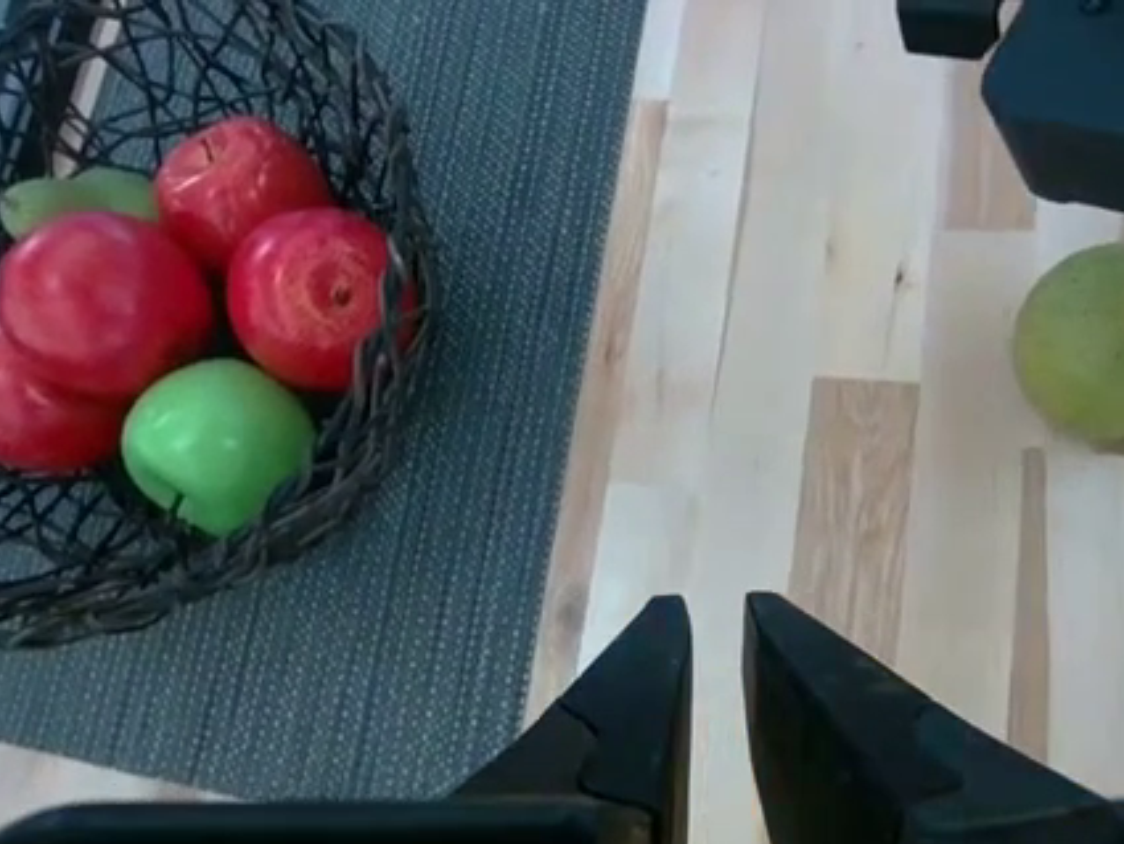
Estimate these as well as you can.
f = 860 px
true width of the red apple at column 104, row 300:
78mm
the green apple at column 215, row 440 distance from viewpoint:
361mm
